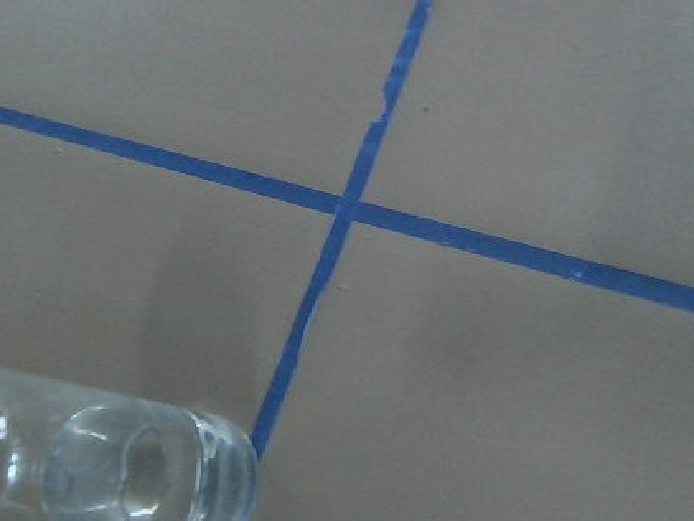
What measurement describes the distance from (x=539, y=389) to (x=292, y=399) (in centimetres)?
11.2

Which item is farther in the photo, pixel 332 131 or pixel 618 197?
pixel 332 131

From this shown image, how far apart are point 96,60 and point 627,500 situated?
366 mm

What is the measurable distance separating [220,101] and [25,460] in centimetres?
23.2

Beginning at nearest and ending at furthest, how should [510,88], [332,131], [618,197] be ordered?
[618,197]
[510,88]
[332,131]

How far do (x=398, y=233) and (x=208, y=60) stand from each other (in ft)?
0.508

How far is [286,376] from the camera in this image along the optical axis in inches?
13.92

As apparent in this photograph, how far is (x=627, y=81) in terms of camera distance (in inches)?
13.12

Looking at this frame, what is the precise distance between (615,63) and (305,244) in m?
0.166

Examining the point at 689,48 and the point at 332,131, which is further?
the point at 332,131

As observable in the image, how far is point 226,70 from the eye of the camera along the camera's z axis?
0.415m

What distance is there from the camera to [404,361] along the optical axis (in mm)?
335

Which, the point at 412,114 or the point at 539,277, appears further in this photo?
the point at 412,114

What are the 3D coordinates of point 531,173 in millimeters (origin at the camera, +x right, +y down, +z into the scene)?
(83, -39, 338)

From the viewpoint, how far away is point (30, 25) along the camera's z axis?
47.9 cm

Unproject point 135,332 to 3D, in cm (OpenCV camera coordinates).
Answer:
(-10.6, 3.6, 39.0)

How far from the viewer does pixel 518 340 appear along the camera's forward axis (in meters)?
0.320

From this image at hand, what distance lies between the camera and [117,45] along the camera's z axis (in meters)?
0.449

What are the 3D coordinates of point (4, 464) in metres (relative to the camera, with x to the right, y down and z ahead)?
(-0.099, 0.059, 0.226)

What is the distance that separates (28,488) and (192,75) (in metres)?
0.255

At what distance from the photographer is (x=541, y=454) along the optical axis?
0.304 m

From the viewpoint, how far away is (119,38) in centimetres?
45.0

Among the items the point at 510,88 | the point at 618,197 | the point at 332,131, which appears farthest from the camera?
the point at 332,131
